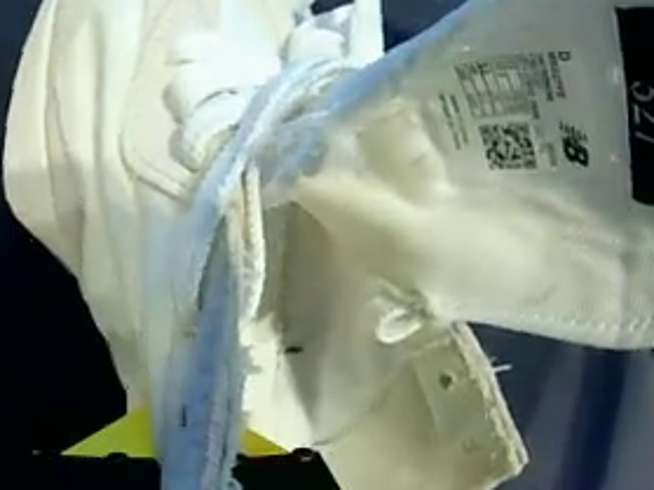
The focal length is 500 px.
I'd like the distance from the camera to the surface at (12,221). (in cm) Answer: 17.6 cm
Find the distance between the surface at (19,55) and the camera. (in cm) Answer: 18.7 cm
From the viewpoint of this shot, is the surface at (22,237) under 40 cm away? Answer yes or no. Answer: Yes
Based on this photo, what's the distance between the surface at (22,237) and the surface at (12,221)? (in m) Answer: 0.008 m
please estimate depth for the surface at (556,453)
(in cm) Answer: 35.8 cm
